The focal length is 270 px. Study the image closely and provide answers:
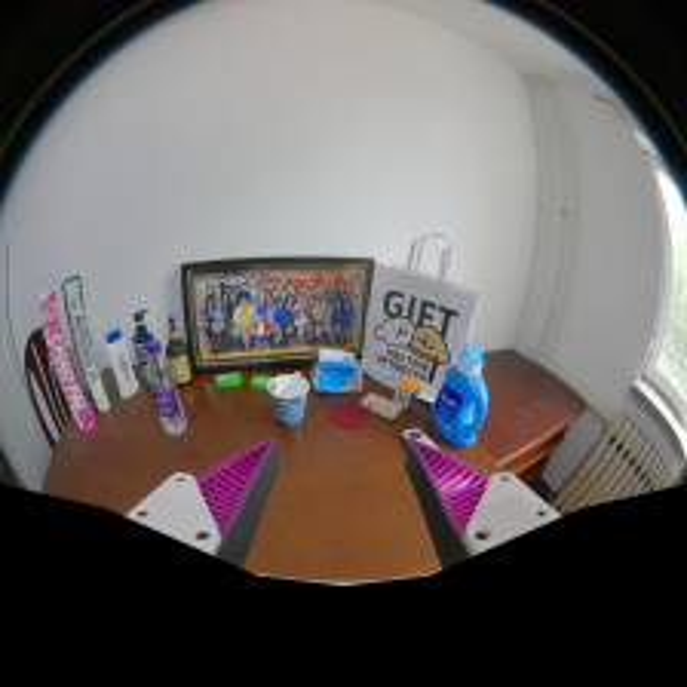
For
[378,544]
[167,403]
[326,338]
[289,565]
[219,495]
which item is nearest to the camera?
[219,495]

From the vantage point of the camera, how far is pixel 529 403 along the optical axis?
32.77 inches

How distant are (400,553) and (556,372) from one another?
3.809 ft

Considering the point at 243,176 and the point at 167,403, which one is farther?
the point at 243,176

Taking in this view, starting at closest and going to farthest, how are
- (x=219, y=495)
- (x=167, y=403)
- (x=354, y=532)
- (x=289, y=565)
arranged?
(x=219, y=495), (x=289, y=565), (x=354, y=532), (x=167, y=403)

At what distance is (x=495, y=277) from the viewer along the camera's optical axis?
1.065m

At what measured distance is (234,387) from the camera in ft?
2.373

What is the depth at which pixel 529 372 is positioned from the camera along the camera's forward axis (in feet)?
3.447

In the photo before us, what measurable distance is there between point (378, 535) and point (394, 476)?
14.5 centimetres

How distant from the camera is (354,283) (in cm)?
86.5

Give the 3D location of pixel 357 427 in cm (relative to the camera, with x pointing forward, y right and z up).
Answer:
(63.2, 2.9, -21.0)

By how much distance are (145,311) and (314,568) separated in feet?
2.396

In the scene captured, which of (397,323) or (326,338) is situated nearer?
(397,323)

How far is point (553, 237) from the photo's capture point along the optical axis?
3.094 ft

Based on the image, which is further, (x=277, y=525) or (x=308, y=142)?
(x=308, y=142)

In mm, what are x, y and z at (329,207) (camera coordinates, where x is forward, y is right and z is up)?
(765, -49, 423)

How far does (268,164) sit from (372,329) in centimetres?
60.0

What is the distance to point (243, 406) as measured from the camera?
65.9 centimetres

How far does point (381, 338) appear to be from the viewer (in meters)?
0.771

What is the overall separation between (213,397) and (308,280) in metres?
0.449

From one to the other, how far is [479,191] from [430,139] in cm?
30.4

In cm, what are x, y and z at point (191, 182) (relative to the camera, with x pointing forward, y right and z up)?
(59.0, -45.8, 47.6)

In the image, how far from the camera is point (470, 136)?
29.16 inches
